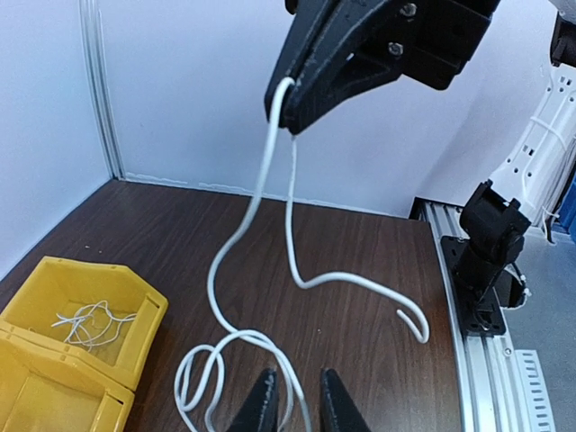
The spot at 250,13 sits 16.8 in from the camera.
The estimated depth of the spot at 128,198 from the camera is 21.9 in.
The distance between the camera and the spot at 349,380 comes out to 11.3 in.
From the viewpoint of this photo, the spot at 322,130 is 20.8 in away.
Comparing how far the spot at 206,401 and the spot at 161,129 are from the camera, the farther is the spot at 161,129.
In this image, the depth of the spot at 143,324 is roughly 11.2 in.
